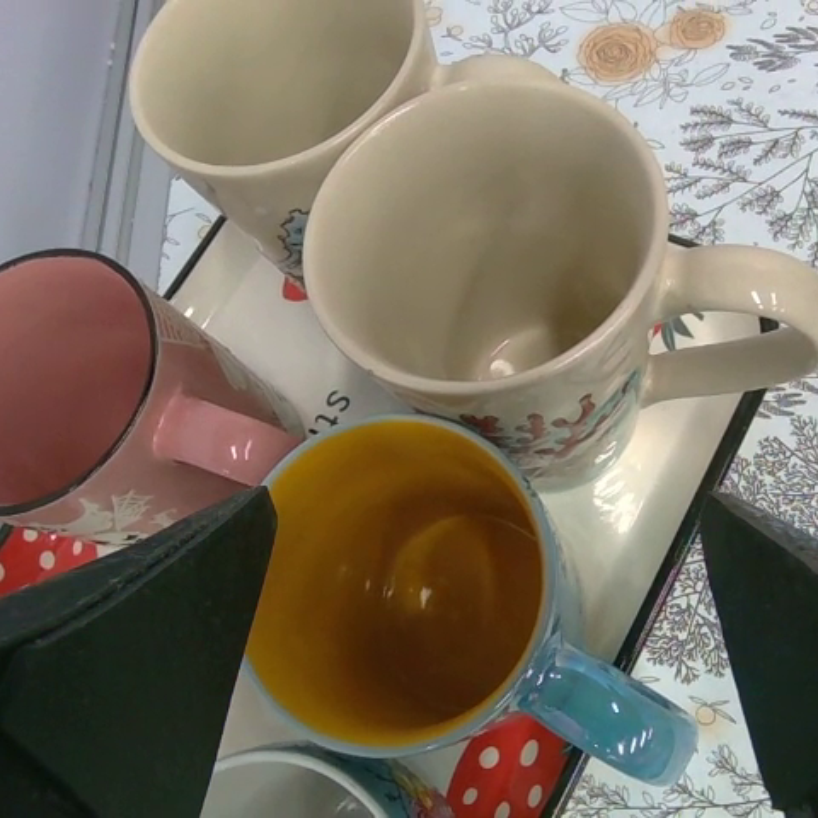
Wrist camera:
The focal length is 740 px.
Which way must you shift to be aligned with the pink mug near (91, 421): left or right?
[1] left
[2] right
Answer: 1
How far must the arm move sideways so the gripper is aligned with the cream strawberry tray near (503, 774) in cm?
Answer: 0.6 centimeters to the right.
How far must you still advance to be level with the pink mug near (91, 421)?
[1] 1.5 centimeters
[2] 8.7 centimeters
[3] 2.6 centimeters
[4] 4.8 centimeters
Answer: 2
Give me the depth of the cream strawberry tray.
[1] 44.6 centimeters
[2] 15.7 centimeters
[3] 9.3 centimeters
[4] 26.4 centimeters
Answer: 4
